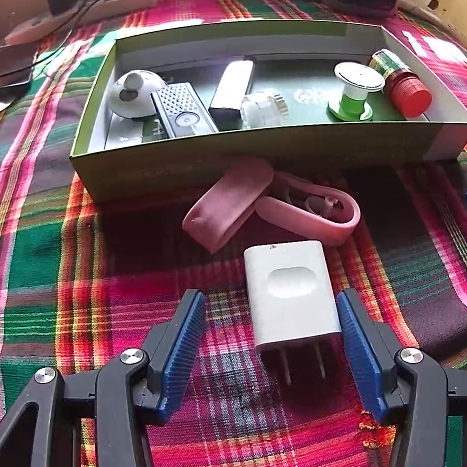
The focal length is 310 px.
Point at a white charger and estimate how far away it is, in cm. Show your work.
Pixel: (289, 291)
Opposite edges: (251, 317), (335, 306)
Apparent size = √((335 - 251)² + (317 - 306)²) = 85 px
Physical size ≈ 3.1 cm
Distance = focal length × physical size / apparent size = 310 × 3.1 / 85 = 11.3 cm
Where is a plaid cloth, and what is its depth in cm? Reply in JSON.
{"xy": [45, 282], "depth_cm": 12.4}
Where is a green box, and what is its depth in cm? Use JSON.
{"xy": [314, 144], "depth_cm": 15.2}
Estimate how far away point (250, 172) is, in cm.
14.0
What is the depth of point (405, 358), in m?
0.074
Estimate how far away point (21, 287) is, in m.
0.120
